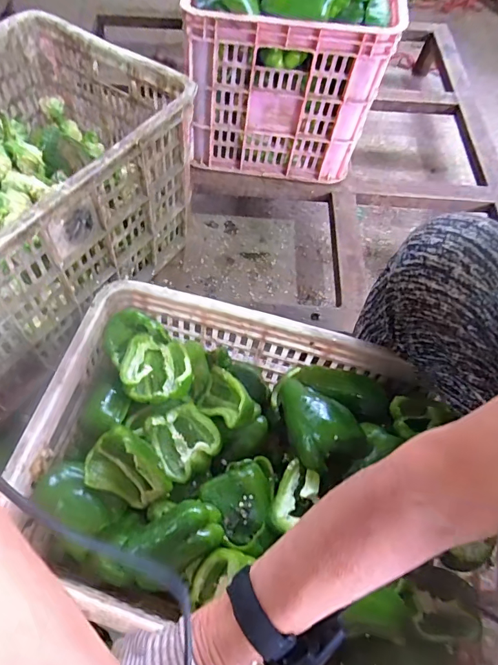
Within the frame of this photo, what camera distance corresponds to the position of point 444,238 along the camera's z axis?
39.2 cm

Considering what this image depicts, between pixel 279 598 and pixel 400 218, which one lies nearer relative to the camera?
pixel 279 598

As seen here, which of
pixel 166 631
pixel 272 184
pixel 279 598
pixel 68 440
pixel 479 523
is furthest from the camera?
pixel 272 184

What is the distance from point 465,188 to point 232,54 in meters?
0.551

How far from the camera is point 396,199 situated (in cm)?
94.0

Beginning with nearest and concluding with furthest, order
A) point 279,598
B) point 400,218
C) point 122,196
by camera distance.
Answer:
point 279,598
point 122,196
point 400,218

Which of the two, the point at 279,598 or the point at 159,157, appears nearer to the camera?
the point at 279,598

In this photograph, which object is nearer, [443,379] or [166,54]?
[443,379]

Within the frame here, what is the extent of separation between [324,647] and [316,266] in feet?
2.474

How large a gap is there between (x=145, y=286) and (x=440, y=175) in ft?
3.203

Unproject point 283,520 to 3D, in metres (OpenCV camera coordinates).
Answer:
(0.034, 0.200, 0.452)

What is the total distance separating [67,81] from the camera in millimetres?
703

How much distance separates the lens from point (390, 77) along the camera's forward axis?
1.359 metres

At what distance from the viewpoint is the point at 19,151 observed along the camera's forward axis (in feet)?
2.027

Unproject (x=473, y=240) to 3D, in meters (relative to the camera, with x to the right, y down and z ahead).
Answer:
(0.184, -0.075, 0.383)

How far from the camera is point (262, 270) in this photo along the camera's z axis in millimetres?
940

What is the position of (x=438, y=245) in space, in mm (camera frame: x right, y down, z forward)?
(159, -74, 391)

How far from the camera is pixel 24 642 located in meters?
0.103

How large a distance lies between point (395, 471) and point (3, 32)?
2.577ft

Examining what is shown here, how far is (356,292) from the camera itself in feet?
2.622

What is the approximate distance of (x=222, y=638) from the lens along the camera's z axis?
0.310m

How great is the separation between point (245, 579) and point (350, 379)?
299mm

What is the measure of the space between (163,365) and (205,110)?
512 millimetres
